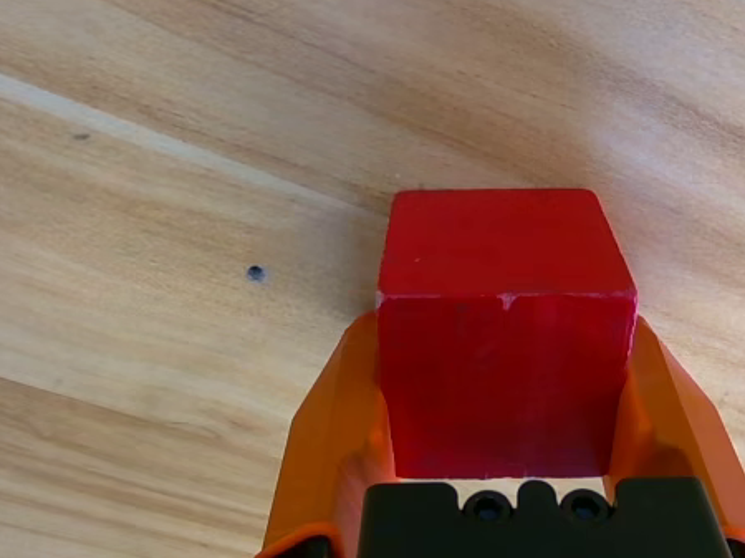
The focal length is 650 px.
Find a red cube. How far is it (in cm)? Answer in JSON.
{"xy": [507, 298], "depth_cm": 10.0}
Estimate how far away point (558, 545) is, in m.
0.07
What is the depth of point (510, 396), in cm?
11.1
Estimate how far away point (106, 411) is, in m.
0.17
